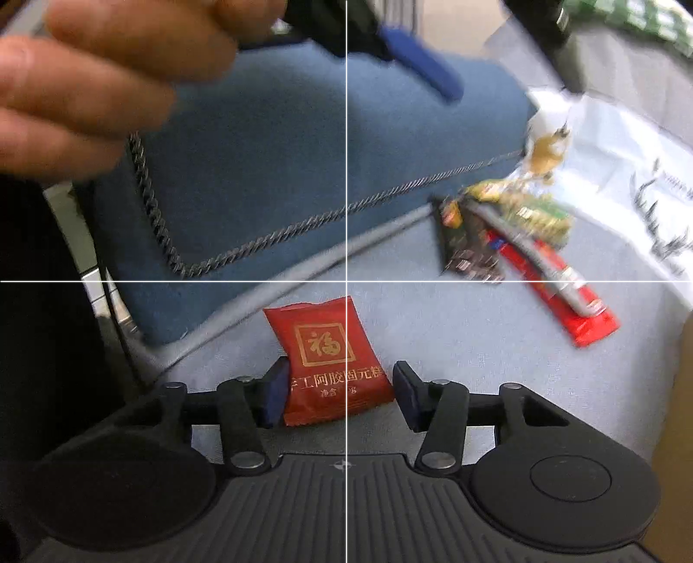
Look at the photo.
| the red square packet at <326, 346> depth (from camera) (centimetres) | 13.4 |
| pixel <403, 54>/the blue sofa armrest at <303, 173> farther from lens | blue sofa armrest at <303, 173> |
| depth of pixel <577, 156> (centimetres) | 39.8 |
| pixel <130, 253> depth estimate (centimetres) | 14.4 |
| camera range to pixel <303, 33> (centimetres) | 11.4 |
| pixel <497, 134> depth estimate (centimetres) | 33.9 |
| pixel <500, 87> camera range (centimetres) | 31.6 |
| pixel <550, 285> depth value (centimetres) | 21.8 |
